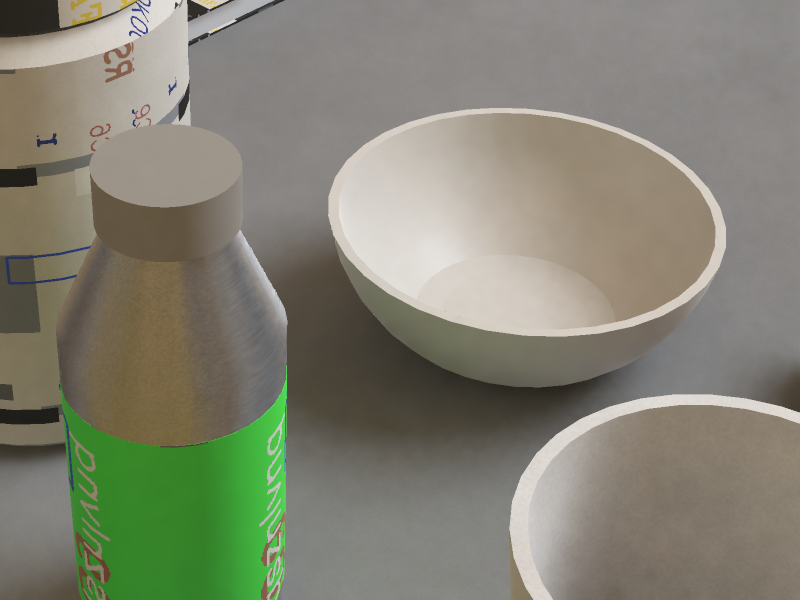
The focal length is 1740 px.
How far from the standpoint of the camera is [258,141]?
595 millimetres

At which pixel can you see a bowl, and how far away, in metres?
(524, 242), 0.542 metres

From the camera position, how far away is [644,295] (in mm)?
517

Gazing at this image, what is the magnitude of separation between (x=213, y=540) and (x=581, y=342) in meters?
0.12

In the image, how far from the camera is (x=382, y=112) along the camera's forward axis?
61.3 centimetres

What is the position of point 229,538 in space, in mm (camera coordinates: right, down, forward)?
(-37, 52, 379)

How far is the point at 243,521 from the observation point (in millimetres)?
379

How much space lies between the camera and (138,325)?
1.135 ft

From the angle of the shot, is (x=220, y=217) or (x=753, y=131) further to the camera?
(x=753, y=131)

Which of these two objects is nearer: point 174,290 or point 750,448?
point 750,448

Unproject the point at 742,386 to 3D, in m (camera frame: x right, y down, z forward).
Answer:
(0.099, 0.025, 0.503)

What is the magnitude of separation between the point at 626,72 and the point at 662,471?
1.115 ft

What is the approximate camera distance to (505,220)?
544 millimetres

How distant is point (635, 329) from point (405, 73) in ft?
0.68

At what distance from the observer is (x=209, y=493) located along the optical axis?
36.8 centimetres

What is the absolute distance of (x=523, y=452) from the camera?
1.563ft

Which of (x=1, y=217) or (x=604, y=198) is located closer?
(x=1, y=217)

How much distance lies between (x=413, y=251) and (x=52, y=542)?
0.490ft
